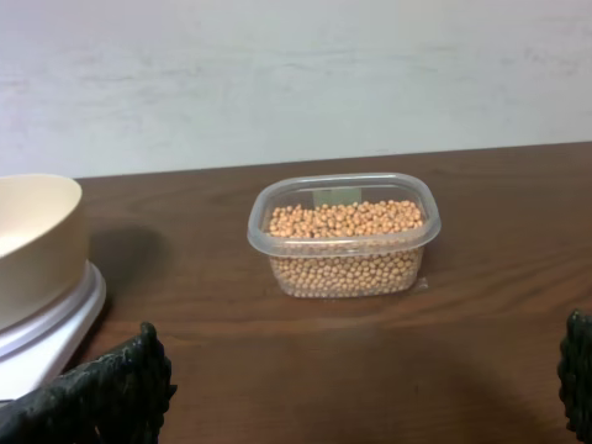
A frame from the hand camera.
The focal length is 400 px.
lateral delta fingertips to the white scale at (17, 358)
Say it as you would aloud.
Left two hundred forty millimetres.
How far is the bowl at (45, 202) from the end effector fingertips? Say it as you would aloud.
Three hundred eighty-one millimetres.
Need depth of the white scale from the camera. Say it as you would aloud.
Two hundred eighty-one millimetres.
